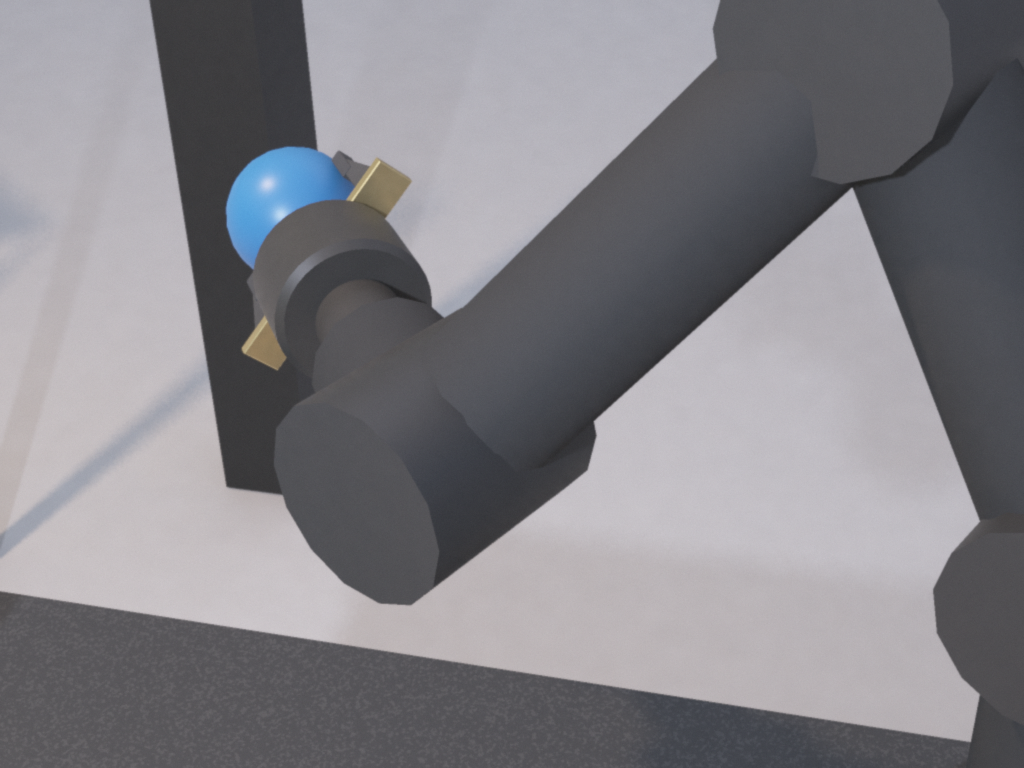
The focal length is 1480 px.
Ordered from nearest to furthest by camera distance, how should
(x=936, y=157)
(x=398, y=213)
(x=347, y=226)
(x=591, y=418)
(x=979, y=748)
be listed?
(x=936, y=157) → (x=591, y=418) → (x=979, y=748) → (x=347, y=226) → (x=398, y=213)

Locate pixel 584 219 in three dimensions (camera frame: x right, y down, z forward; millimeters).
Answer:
(26, -59, 527)

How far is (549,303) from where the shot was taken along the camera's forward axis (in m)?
0.53

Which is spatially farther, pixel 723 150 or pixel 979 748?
pixel 979 748

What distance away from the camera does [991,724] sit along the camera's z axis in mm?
579

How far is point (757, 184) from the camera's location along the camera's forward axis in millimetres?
501

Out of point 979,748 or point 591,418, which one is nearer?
point 591,418

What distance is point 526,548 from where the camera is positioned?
2099 mm

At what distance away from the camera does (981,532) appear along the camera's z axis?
526 mm

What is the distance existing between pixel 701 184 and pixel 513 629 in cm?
150.3

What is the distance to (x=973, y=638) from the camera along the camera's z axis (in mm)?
541

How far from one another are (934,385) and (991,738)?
15.2cm

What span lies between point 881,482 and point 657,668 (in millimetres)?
536

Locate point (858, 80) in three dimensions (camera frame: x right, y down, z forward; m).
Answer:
(0.111, -0.097, 0.474)

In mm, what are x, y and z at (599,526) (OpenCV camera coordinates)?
(126, 206, 2137)

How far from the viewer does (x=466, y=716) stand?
0.76 m

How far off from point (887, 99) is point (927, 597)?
162.2cm

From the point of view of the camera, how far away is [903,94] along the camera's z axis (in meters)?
0.47

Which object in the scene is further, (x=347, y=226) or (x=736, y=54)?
(x=347, y=226)

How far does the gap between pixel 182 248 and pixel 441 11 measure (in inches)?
59.94

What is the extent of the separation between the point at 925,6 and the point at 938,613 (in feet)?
0.74

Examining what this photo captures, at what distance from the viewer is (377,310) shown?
0.62 meters

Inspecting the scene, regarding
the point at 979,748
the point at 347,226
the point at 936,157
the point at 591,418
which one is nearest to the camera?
the point at 936,157
